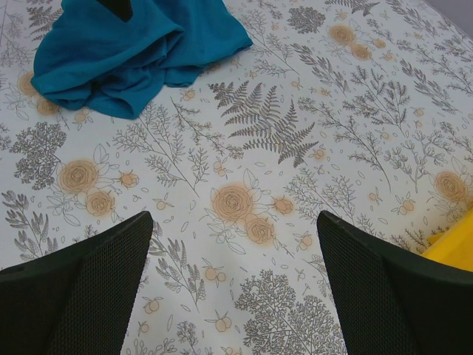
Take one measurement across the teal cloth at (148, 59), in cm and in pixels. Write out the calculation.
Real size ≈ 20.8 cm
Edge pixels: (35, 59), (221, 59)
Size in pixels = 221 − 35 = 186 px
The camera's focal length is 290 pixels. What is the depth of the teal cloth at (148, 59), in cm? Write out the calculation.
Depth = focal length × real size / size in pixels = 290 × 20.8 / 186 = 32.4 cm
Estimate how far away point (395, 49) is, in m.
0.430
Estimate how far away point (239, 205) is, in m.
0.317
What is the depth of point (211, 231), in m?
0.304
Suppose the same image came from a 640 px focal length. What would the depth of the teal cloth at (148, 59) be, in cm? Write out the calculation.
Depth = focal length × real size / size in pixels = 640 × 20.8 / 186 = 71.6 cm
